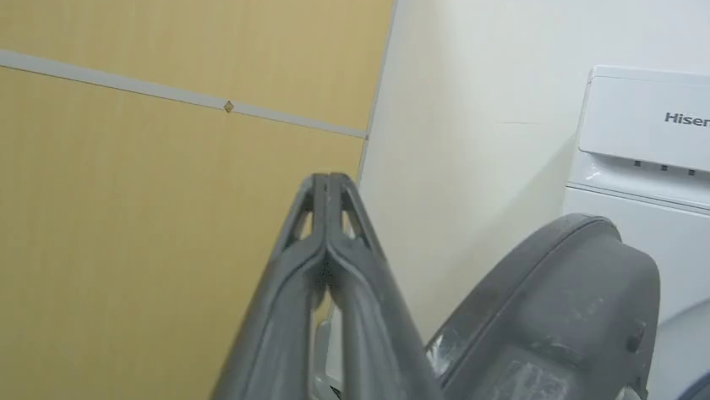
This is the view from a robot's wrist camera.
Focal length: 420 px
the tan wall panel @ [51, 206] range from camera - 51 centimeters
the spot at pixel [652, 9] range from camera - 76 centimeters
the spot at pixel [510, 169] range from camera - 93 centimeters
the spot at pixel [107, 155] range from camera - 55 centimeters
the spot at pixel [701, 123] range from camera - 40 centimeters
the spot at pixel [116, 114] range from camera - 54 centimeters
